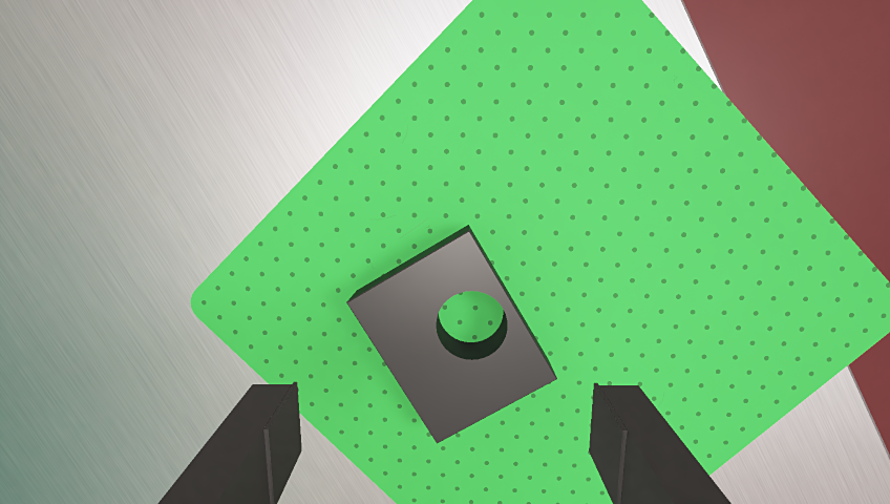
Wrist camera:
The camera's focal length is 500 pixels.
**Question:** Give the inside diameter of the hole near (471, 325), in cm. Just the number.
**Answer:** 3

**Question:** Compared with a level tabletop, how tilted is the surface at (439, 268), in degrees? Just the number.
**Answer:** 0

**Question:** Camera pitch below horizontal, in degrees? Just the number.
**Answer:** 80

